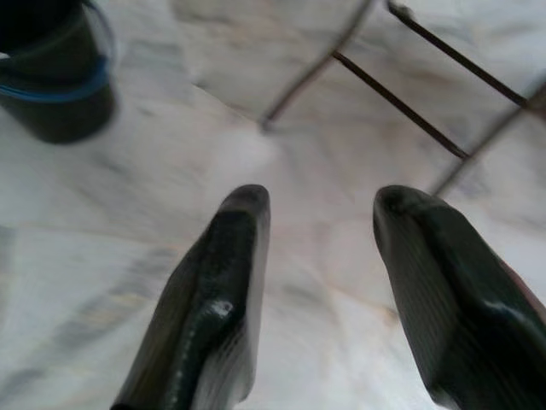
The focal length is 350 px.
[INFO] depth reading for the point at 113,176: 32.8 inches
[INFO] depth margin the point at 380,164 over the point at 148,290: 5.1 inches
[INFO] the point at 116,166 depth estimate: 33.2 inches
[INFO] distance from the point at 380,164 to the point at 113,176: 26.1 inches
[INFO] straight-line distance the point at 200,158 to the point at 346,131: 15.2 inches
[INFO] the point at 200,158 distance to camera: 33.7 inches
